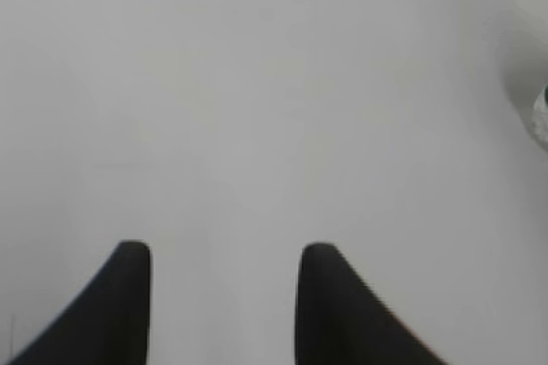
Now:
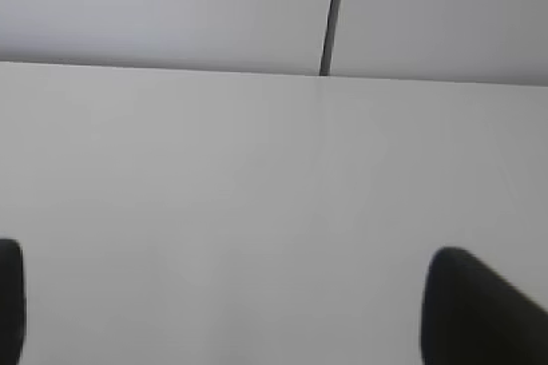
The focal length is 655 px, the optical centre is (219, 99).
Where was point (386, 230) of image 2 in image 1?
out of view
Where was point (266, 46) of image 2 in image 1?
out of view
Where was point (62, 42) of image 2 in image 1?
out of view
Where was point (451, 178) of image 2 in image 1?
out of view
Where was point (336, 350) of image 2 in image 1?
[208, 8]
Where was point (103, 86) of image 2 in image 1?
out of view
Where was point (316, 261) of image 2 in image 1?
out of view
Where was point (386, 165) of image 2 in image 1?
out of view
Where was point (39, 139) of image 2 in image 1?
out of view
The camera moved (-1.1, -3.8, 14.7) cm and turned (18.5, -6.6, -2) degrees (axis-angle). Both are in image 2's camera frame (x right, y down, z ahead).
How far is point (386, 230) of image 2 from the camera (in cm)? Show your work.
Match in image 1: out of view, so can't triangulate
Depth by eye ≈ 42.0 cm
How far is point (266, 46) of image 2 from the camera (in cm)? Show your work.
Match in image 1: out of view, so can't triangulate
Depth by eye ≈ 58.5 cm
